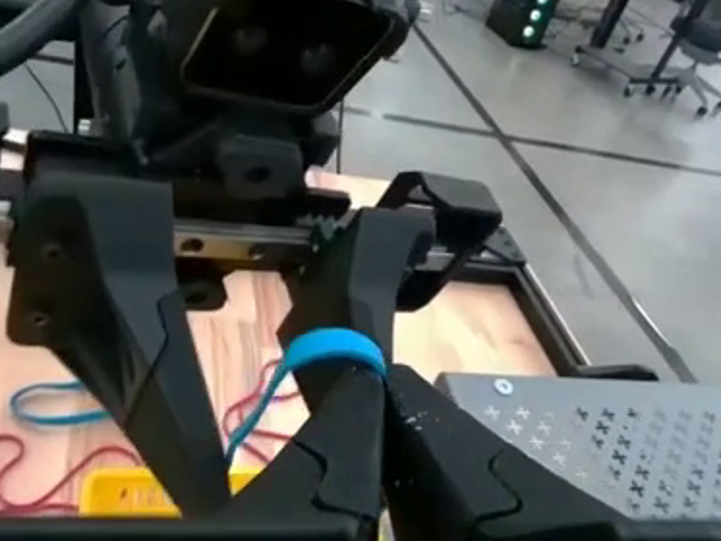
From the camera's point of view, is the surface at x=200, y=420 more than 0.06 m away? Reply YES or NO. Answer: YES
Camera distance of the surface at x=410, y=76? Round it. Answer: 3.7 m
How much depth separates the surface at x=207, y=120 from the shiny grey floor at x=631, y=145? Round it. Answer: 3.6 m
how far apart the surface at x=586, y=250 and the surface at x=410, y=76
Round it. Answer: 1.6 m
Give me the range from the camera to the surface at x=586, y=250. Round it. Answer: 2.7 m
